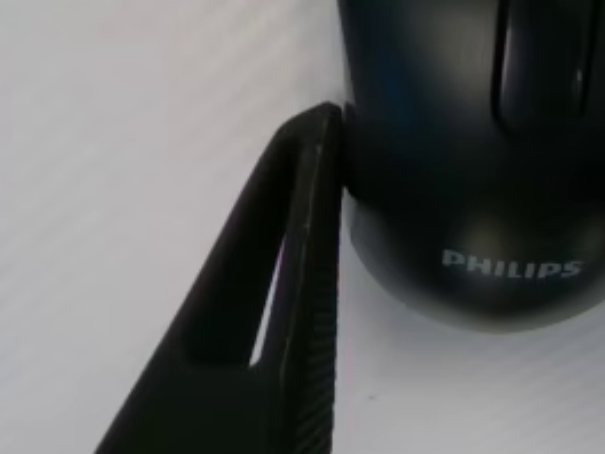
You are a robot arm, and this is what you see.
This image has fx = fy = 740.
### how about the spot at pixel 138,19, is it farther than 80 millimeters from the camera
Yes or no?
Yes

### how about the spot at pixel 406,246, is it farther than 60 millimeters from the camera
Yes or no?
Yes

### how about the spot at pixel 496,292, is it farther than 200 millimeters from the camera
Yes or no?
No

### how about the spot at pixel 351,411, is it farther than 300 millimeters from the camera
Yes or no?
No

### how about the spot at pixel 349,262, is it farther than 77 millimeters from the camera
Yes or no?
Yes

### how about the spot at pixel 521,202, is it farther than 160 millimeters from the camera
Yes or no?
No

